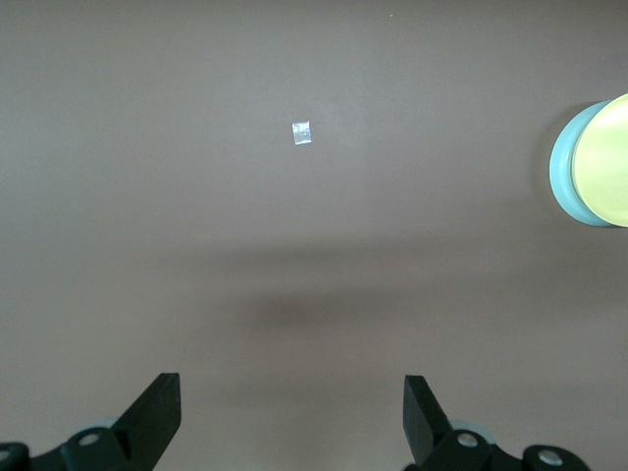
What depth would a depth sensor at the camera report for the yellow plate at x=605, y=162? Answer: about 487 millimeters
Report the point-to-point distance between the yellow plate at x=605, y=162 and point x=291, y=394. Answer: about 559 millimeters
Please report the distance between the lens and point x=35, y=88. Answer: about 532 millimeters
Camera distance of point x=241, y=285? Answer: about 583 millimeters
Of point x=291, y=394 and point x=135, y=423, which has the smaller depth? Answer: point x=135, y=423
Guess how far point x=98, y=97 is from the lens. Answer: about 534 millimeters
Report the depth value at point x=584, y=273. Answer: about 582 millimeters
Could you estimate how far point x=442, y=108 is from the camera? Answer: about 538 millimeters
